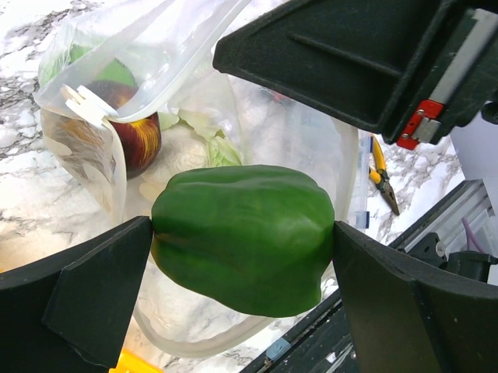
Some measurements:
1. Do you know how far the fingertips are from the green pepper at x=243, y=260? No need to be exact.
3 cm
